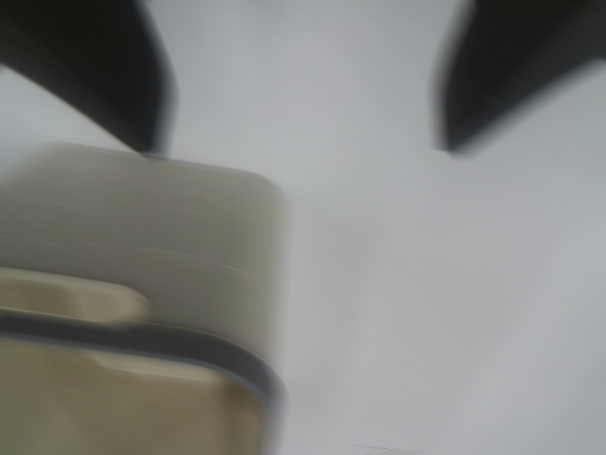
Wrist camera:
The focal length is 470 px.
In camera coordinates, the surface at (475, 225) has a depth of 42.6 centimeters.
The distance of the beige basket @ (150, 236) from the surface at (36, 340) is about 10.0 centimeters.
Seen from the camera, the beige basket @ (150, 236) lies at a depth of 31.3 centimeters.
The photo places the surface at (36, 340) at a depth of 23.2 centimeters.
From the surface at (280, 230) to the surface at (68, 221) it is 15.2 centimeters.
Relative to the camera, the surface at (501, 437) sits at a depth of 62.1 centimeters.
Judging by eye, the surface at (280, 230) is 38.1 centimeters from the camera.
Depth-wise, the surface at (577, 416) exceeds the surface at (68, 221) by 26.6 centimeters.
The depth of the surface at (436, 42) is 33.6 centimeters.
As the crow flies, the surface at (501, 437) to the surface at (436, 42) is 51.2 centimeters.
